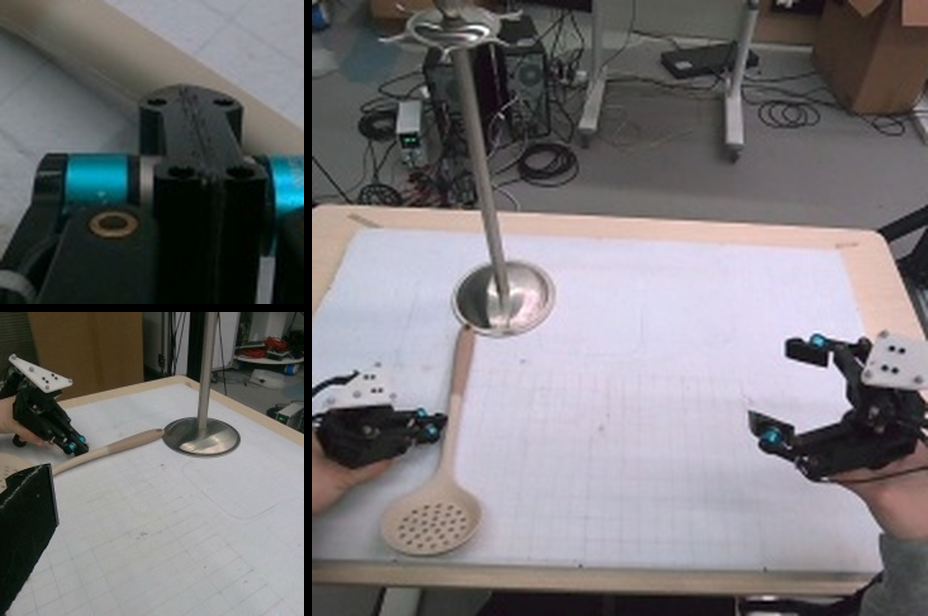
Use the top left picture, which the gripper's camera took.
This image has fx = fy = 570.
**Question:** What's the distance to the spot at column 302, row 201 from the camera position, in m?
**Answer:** Approx. 0.079 m.

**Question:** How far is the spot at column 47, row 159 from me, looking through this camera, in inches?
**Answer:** Approx. 3.4 in.

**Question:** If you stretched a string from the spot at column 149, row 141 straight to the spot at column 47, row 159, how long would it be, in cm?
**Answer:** Approx. 1.8 cm.

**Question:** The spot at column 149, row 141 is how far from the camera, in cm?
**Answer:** Approx. 9.4 cm.

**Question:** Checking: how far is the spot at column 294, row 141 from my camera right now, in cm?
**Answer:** Approx. 10.3 cm.

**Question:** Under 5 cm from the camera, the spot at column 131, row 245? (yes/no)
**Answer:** No.

